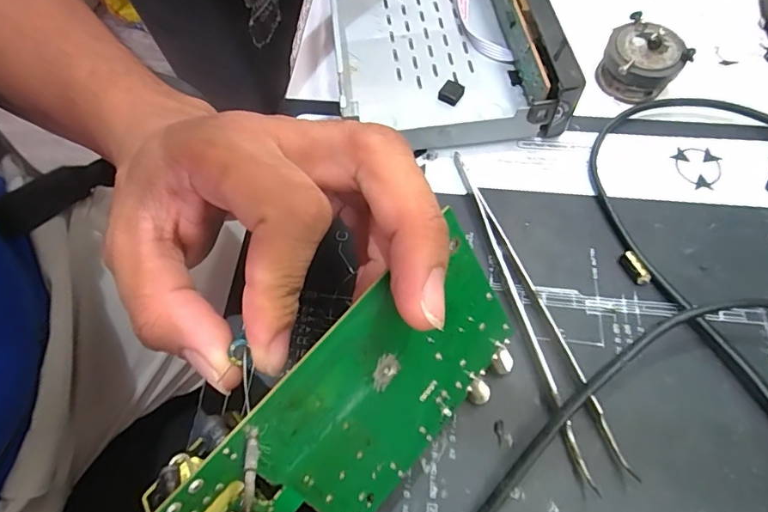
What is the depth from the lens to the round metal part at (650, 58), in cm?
26.2
